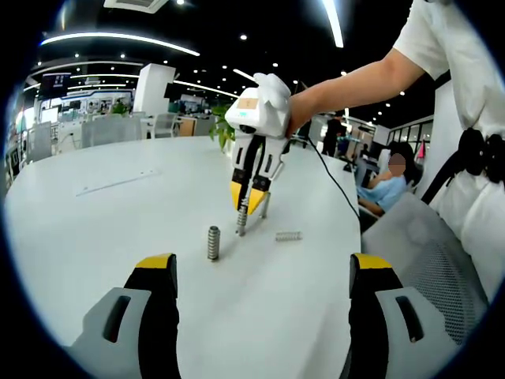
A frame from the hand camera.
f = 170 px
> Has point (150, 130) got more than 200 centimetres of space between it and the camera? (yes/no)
yes
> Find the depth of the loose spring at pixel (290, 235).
30.4 centimetres
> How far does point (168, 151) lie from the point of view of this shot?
68.4 centimetres
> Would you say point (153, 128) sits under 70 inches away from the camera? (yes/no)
no
